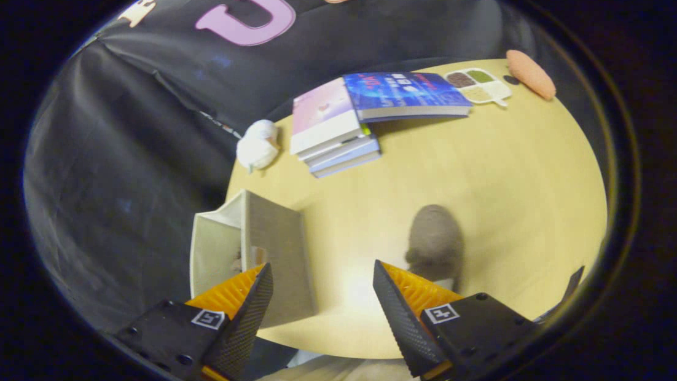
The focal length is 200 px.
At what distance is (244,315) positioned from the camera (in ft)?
0.23

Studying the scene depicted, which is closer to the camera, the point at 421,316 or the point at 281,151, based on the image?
the point at 421,316

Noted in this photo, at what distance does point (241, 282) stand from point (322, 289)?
288 mm

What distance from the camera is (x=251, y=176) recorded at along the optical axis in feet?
2.05

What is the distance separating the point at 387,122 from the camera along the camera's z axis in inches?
17.78

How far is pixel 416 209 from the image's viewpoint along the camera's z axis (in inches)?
13.20

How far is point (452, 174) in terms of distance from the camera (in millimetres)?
330

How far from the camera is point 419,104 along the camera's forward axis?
32.2 cm

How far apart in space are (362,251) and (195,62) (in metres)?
0.91

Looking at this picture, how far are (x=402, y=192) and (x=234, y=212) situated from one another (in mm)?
331

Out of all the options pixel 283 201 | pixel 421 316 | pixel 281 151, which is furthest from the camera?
pixel 281 151

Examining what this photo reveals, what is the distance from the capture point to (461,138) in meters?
0.35

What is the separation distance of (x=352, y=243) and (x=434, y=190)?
0.18 m

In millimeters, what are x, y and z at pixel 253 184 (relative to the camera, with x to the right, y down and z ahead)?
(-268, -21, 596)

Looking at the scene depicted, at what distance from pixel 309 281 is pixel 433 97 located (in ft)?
1.59

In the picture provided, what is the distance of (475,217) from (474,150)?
0.15m

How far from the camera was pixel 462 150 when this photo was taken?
33.7 centimetres

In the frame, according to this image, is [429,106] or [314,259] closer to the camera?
[429,106]

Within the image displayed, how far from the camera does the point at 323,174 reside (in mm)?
467

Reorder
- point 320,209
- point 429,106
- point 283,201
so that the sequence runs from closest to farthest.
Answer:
point 429,106
point 320,209
point 283,201

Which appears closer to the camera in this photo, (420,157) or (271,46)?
(420,157)

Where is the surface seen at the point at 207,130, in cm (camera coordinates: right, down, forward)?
(-58.5, -31.5, 73.7)

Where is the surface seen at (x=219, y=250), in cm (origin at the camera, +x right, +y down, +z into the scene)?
(-27.0, 15.8, 38.3)
